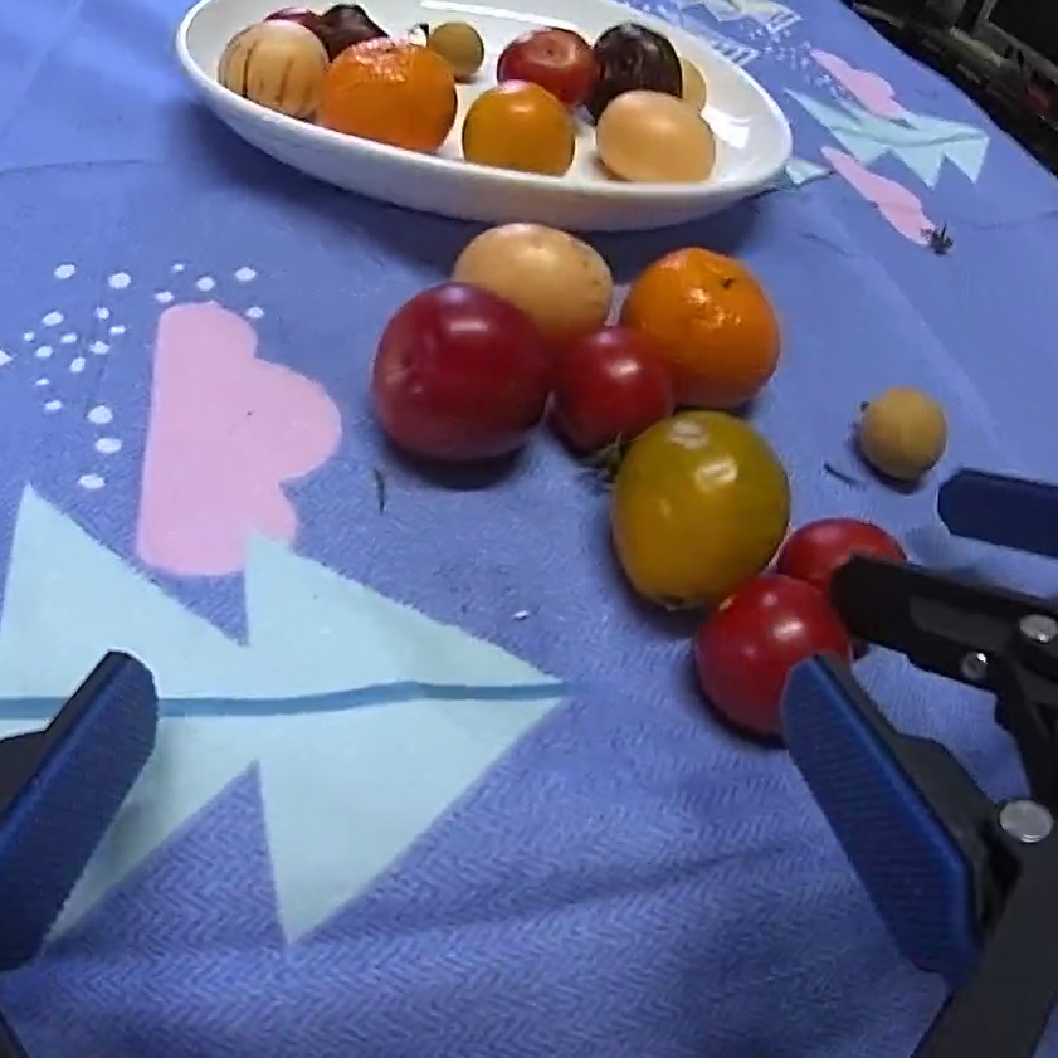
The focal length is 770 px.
Query: On a slide of this picture viewed from its printed side, which way from the small glossy red tomato at [778, 622] is the cherry tomato at [554, 59], left or right?
Result: left
Query: If the small glossy red tomato at [778, 622] were pushed toward the left edge of the photo, would it get horizontally farther from the cherry tomato at [554, 59]?
Result: no
Query: With one ping from a sonar on the camera, would it pick up the echo off the small glossy red tomato at [778, 622] after the one off the cherry tomato at [554, 59]?
Result: no
Query: Would the cherry tomato at [554, 59] take up less of the picture if it were relocated to the small glossy red tomato at [778, 622]'s position?
Result: no
